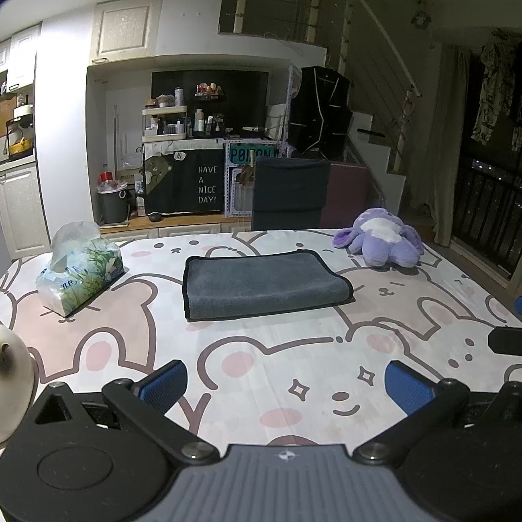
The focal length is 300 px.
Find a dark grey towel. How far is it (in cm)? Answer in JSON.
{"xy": [290, 281], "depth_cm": 56.9}
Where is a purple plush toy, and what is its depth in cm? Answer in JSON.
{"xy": [383, 238], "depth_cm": 67.0}
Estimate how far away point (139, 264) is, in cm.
59.7
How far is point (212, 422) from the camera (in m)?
0.32
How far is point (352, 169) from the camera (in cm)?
201.0
